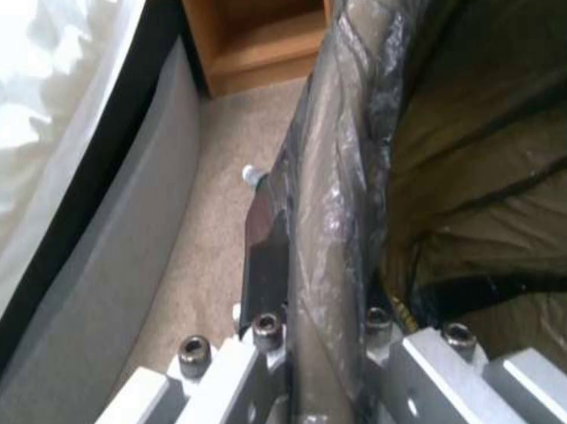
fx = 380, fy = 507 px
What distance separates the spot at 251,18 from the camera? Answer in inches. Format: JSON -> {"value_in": 48.2}
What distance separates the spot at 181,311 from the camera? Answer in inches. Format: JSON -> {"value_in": 27.4}
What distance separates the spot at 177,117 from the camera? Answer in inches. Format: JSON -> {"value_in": 32.3}
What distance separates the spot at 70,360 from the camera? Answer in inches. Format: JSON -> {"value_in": 21.2}
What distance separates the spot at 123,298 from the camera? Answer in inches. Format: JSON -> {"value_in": 25.2}
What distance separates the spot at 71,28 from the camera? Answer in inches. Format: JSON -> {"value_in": 20.3}
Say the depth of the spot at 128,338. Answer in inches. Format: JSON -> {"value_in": 26.0}
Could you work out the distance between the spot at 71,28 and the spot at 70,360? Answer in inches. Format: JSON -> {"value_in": 14.3}
